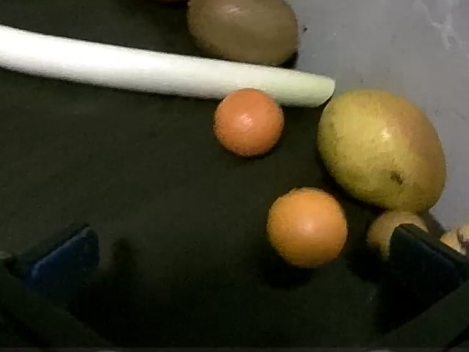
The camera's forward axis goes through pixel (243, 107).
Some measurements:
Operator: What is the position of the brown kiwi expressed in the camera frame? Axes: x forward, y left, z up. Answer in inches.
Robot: (9.8, 0.2, 2.0)
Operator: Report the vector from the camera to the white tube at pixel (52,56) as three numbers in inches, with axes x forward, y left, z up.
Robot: (8.9, 3.9, 1.2)
